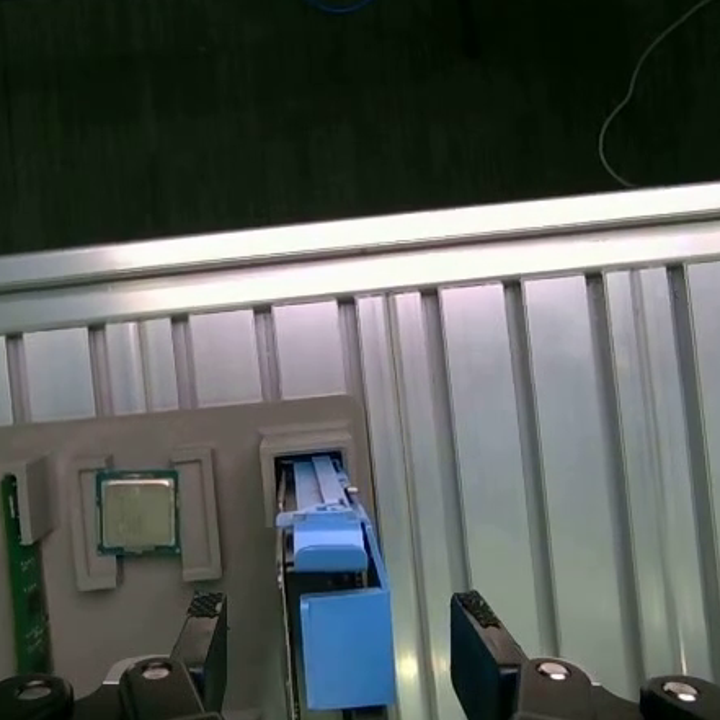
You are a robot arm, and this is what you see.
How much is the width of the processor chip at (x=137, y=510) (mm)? 35
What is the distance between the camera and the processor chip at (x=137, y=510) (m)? 0.283
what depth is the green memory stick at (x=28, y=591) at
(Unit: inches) 11.0
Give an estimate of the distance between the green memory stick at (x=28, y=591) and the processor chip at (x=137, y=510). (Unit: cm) 5.9
